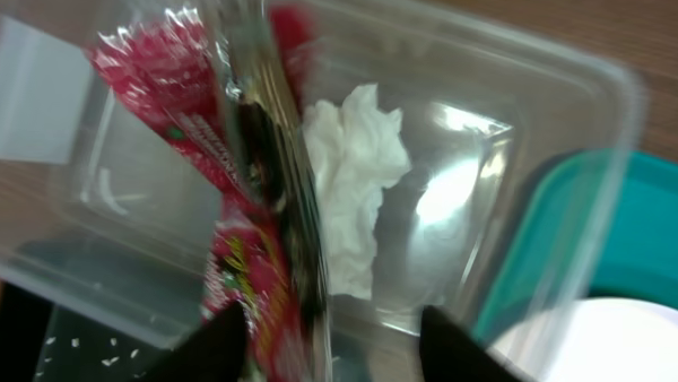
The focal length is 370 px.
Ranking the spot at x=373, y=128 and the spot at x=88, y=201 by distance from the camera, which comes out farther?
the spot at x=88, y=201
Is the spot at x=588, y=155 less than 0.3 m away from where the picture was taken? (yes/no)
yes
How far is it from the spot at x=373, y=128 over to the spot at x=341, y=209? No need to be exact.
0.05 m
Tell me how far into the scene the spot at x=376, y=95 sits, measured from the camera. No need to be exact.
0.26 m
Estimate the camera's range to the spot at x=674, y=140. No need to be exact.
0.24 m
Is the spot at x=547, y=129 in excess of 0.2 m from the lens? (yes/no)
yes
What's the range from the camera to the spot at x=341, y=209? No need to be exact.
0.23 m
